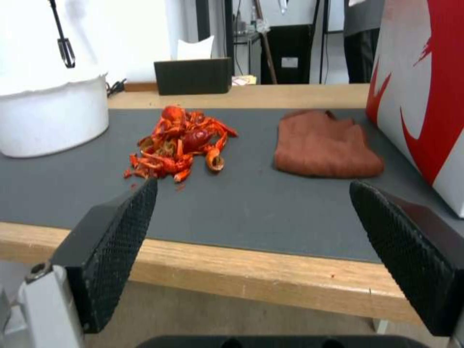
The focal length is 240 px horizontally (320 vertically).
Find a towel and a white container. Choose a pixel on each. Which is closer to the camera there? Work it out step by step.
Towel: pixel (318, 144), depth ≈ 39.7 cm
White container: pixel (44, 121), depth ≈ 45.2 cm
Compare the depths: 39.7 < 45.2
Answer: towel
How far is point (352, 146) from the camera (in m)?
0.378
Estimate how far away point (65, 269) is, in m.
0.065
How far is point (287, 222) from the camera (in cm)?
29.9
